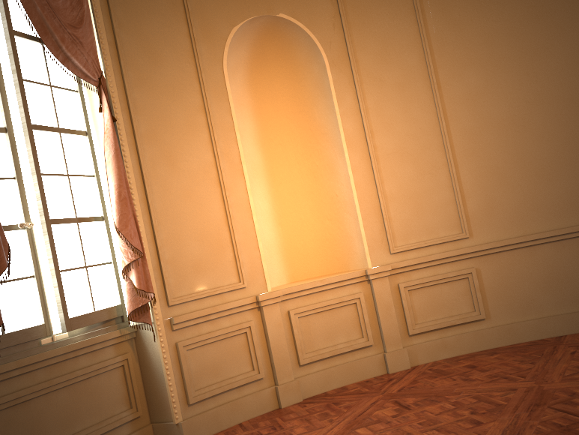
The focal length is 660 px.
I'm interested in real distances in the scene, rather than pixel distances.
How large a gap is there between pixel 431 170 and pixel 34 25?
3336 mm

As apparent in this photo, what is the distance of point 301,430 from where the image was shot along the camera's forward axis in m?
4.43

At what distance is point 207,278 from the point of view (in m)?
4.98

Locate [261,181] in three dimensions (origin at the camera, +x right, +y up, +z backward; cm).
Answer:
(-24, 32, -584)

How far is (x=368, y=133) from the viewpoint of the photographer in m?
5.70

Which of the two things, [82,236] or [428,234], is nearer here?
[82,236]

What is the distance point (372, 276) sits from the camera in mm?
5568

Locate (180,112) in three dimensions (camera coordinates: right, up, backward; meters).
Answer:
(-0.83, 0.80, -5.07)

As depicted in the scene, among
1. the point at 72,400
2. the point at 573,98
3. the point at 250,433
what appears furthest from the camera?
the point at 573,98

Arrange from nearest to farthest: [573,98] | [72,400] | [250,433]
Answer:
[72,400], [250,433], [573,98]

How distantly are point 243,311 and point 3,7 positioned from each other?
268cm

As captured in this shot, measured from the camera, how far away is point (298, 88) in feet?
19.6

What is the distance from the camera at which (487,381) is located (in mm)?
4681

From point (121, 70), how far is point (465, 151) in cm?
295

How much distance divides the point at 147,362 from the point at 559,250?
352 centimetres

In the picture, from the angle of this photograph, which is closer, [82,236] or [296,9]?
[82,236]

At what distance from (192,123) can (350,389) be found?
2.43 m

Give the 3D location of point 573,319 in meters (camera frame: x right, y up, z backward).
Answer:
(2.39, -0.86, -5.61)

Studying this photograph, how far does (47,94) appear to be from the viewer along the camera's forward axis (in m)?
4.46

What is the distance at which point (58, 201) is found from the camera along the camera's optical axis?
14.3 feet

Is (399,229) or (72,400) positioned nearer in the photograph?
(72,400)

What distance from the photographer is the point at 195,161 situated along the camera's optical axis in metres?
5.08

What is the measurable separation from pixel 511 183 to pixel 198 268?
2.78m
